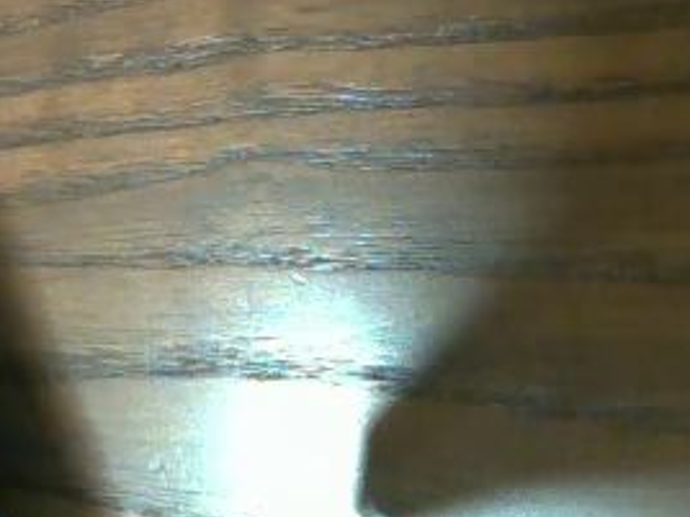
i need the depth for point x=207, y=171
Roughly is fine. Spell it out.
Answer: ten centimetres
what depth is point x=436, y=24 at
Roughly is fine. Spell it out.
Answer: eight centimetres
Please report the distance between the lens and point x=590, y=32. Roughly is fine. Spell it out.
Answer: eight centimetres
